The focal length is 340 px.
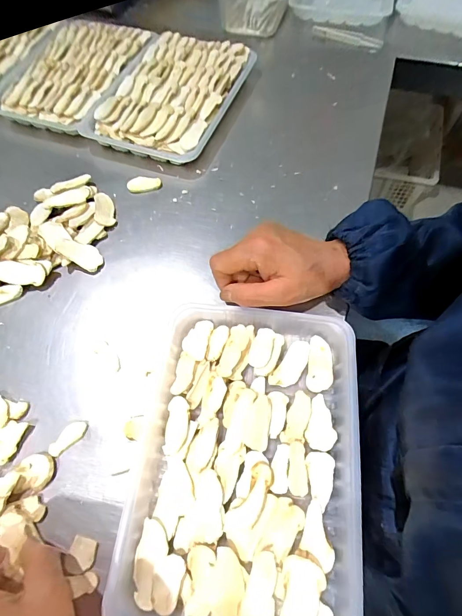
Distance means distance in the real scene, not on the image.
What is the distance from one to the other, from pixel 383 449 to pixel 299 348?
0.131 m

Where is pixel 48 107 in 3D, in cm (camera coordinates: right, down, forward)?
(-23.8, -26.2, 44.3)

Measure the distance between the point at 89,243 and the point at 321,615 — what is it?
37.4 centimetres

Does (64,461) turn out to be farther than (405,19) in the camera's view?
No

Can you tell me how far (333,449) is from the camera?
0.266 m

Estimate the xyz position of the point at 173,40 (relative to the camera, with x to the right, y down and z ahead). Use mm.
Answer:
(-80, -373, 474)

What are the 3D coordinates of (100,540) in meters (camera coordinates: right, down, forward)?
(-0.097, 0.172, 0.252)

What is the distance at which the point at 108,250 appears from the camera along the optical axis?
36.7 cm

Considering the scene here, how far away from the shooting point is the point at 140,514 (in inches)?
9.70

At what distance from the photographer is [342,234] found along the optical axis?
312mm

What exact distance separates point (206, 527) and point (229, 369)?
115mm

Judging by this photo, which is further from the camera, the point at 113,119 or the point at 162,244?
the point at 113,119

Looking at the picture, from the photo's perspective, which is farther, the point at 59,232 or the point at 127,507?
the point at 59,232

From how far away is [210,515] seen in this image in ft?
0.806

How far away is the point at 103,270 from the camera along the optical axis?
355mm

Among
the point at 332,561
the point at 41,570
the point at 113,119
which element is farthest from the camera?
the point at 113,119

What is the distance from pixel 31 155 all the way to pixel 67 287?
229 mm

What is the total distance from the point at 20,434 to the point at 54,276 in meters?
0.156

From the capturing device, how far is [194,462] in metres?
0.263

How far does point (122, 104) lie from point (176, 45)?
0.460 ft

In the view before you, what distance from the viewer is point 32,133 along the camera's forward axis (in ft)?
1.504

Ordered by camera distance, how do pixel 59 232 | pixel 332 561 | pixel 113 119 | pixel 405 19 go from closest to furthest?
pixel 332 561, pixel 59 232, pixel 113 119, pixel 405 19

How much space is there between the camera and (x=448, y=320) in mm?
227
